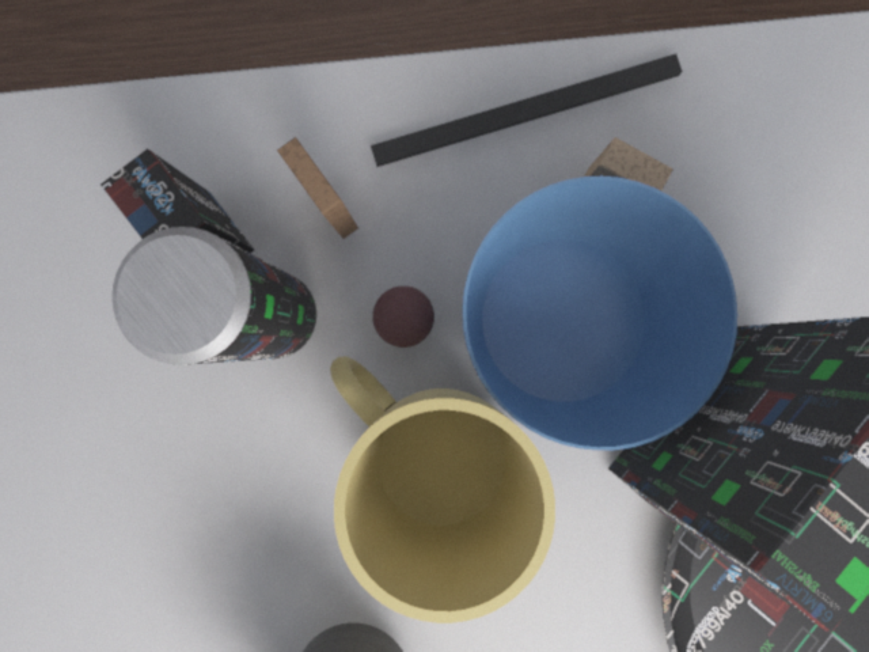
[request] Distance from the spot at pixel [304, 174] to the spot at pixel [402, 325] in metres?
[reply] 0.093
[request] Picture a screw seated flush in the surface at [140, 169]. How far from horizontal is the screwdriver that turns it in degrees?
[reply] 90
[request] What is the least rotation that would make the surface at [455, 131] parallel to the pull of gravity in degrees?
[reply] 89
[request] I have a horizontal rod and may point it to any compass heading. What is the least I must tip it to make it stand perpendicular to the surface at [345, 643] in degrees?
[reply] 4
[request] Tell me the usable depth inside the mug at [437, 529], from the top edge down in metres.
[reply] 0.104
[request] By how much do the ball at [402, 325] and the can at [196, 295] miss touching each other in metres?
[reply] 0.035
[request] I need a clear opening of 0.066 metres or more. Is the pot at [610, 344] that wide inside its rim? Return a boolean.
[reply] true
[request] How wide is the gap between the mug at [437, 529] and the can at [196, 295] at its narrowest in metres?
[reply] 0.027
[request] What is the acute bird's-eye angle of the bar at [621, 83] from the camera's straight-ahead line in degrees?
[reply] 72
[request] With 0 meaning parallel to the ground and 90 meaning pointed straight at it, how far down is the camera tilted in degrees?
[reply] 88
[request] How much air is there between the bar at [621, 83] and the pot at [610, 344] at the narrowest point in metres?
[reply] 0.068
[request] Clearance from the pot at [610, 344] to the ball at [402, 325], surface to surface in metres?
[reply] 0.020
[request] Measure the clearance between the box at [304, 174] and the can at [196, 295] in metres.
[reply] 0.036
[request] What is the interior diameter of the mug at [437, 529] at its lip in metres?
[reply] 0.082
